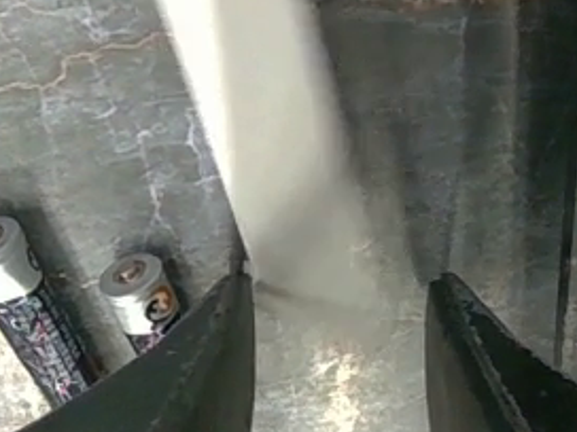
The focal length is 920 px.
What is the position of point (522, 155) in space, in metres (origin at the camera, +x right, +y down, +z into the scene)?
(0.036, -0.009, 0.138)

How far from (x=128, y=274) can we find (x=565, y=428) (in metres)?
0.079

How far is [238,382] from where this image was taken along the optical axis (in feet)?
0.406

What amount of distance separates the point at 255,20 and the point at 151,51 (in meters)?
0.015

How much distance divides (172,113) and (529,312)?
2.83 inches

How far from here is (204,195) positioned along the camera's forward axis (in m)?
0.141

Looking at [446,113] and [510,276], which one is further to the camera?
[510,276]

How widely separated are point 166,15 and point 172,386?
5.1cm

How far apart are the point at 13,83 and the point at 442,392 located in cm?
7.2

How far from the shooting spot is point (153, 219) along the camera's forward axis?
14.3 centimetres

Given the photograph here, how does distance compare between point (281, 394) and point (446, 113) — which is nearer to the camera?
point (446, 113)

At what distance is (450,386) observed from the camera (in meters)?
0.111

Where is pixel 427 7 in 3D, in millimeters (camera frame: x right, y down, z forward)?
(19, -28, 123)

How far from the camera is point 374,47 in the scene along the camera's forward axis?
0.126m

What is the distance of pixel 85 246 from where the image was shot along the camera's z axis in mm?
147

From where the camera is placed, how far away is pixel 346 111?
0.435ft

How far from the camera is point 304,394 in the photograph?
170mm

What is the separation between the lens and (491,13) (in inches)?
4.86

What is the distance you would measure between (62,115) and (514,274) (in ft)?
0.253

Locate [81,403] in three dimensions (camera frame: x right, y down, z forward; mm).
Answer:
(-21, 19, 95)
